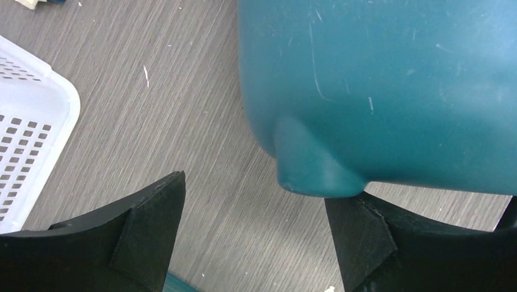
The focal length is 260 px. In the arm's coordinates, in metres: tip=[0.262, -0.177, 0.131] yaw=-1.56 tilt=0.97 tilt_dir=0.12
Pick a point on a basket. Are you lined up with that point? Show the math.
Basket: pixel (40, 104)
Spot straight below the gripper: (273, 175)
Gap right in the picture ≈ -0.239 m
Gap up in the picture ≈ 0.072 m
Picture right, in the arm's axes = (cos(yaw), sin(yaw)) = (cos(-1.56), sin(-1.56)) = (0.011, -1.000)
Picture up, in the arm's axes = (-sin(yaw), cos(yaw)) = (1.000, 0.011)
Move = gap right · picture right + gap up · picture up = -0.239 · (0.011, -1.000) + 0.072 · (1.000, 0.011) = (0.069, 0.240) m
Target = tip + move = (0.262, -0.177) + (0.069, 0.240) = (0.331, 0.063) m
Length of the move = √(0.069² + 0.240²) = 0.250 m
Lined up (within 0.02 m)? 0.250 ≥ 0.02, so no
